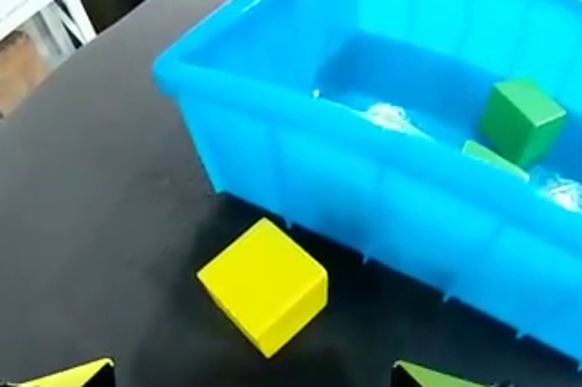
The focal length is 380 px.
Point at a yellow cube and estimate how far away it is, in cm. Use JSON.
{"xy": [263, 285], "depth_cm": 11.6}
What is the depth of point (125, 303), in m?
0.152
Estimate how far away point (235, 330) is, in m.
0.139
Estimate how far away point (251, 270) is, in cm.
11.9
